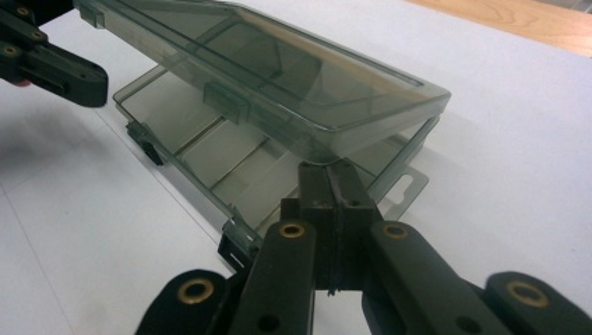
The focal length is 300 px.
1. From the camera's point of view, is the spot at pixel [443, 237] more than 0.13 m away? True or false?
true
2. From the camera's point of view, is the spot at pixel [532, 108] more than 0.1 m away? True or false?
true
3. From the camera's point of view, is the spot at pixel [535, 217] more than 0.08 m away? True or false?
true
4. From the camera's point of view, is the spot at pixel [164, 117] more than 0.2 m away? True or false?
true
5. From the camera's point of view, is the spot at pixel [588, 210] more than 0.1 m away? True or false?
true
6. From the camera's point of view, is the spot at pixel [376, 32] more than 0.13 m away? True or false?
true
